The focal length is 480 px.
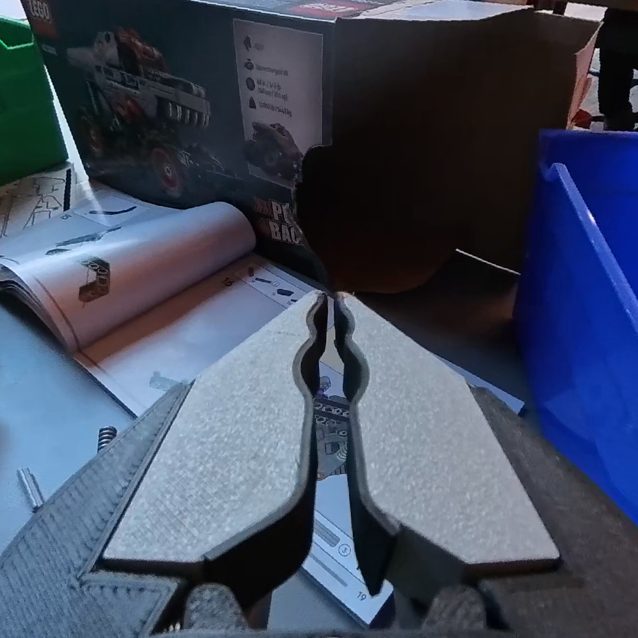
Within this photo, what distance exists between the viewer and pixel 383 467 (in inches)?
3.02

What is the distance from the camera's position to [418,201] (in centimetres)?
28.8

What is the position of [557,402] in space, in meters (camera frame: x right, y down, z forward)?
(0.100, 0.036, 0.193)

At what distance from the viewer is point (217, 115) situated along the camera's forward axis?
27.8cm

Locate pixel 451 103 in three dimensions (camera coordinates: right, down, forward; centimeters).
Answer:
(6.5, -10.3, 23.5)

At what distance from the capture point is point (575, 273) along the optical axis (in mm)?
170

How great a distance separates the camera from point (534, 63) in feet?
0.72

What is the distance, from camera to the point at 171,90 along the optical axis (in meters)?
0.29

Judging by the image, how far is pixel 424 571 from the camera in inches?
2.56

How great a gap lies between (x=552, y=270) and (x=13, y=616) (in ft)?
0.67

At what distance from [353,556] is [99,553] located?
130 millimetres

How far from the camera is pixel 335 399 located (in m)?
0.23

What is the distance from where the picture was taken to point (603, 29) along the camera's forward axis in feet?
4.51

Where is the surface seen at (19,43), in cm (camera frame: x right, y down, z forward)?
(-23.9, -21.9, 40.4)
